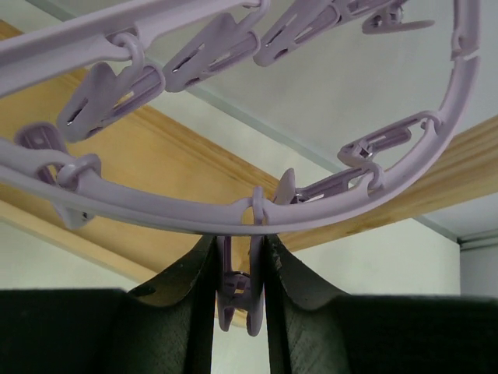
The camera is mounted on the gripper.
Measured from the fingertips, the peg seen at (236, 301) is 3.4 cm away.
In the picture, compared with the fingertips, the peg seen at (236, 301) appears lower.
